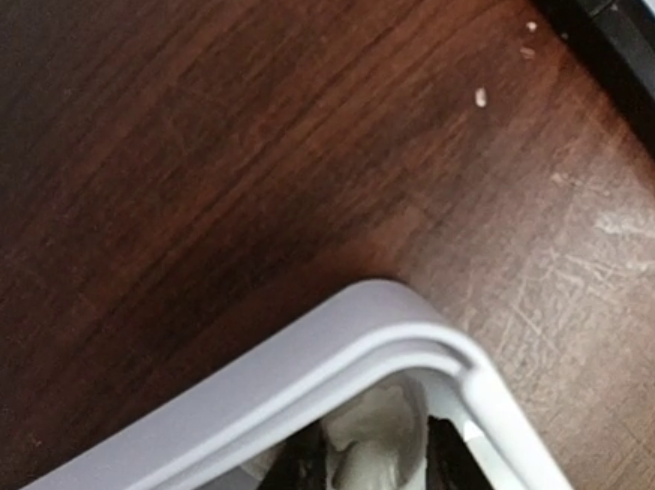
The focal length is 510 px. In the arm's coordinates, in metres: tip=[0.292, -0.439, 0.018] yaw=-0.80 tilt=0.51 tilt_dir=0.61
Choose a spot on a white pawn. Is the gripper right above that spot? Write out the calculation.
White pawn: pixel (366, 475)
Spot straight below the gripper: (376, 441)
Offset right in the picture ≈ -0.004 m
Offset up in the picture ≈ -0.001 m
Picture right, in the arm's axes = (cos(yaw), sin(yaw)) = (cos(-0.80), sin(-0.80)) = (0.697, -0.717)
Picture up, in the arm's axes = (-sin(yaw), cos(yaw)) = (0.717, 0.697)
Move = offset right × picture right + offset up × picture up = -0.004 × (0.697, -0.717) + (-0.001) × (0.717, 0.697) = (-0.004, 0.002) m
Target = tip + move = (0.292, -0.439) + (-0.004, 0.002) = (0.288, -0.437) m
Length of the move = √((-0.004)² + 0.002²) = 0.004 m
Lined up (within 0.02 m)? 0.004 < 0.02, so yes
